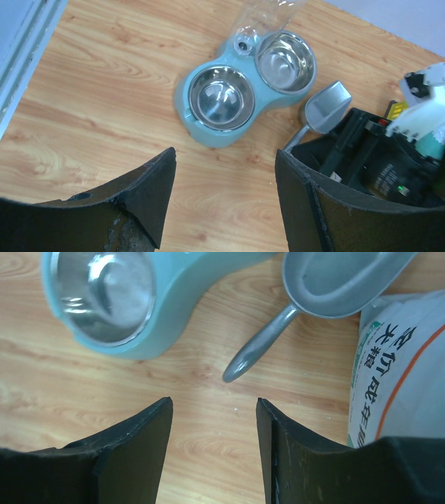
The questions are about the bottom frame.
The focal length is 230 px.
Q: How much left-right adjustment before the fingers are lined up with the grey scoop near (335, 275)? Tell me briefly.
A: Around 4.4 in to the right.
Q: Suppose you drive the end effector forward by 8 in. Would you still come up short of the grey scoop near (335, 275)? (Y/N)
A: N.
